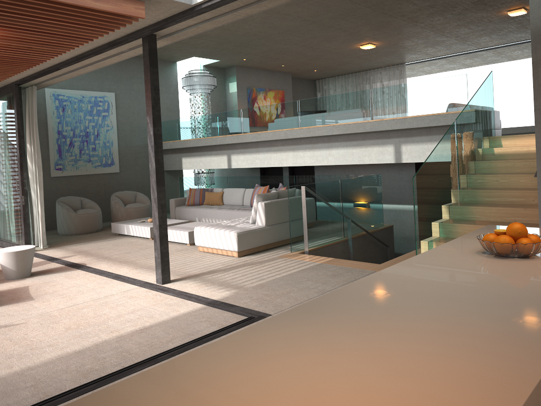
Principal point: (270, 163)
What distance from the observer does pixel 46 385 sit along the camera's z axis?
10.3 feet

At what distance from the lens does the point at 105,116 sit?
1183 centimetres

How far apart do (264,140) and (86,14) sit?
621 cm

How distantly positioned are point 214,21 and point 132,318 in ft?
10.5

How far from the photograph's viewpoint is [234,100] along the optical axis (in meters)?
14.6

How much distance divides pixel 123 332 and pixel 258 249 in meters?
3.16

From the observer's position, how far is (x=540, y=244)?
7.07ft

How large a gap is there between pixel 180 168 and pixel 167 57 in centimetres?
312

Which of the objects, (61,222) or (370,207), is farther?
(61,222)

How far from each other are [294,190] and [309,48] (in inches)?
267

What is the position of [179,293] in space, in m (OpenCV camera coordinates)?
(-0.99, 1.41, 5.10)

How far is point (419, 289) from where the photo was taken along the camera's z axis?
1802mm

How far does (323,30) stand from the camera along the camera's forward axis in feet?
35.7

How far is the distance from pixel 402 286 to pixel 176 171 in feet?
39.3

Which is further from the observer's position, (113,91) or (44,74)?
(113,91)

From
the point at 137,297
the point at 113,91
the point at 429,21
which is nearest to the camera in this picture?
the point at 137,297

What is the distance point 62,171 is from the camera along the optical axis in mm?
10992

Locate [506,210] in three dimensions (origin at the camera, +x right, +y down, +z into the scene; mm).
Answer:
(2765, 548, 5460)

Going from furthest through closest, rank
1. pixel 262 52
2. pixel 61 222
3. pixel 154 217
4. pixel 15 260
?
1. pixel 262 52
2. pixel 61 222
3. pixel 15 260
4. pixel 154 217

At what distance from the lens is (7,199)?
8572mm

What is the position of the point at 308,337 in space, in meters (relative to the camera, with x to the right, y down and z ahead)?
(0.11, 0.52, 1.39)

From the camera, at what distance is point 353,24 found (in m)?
10.5
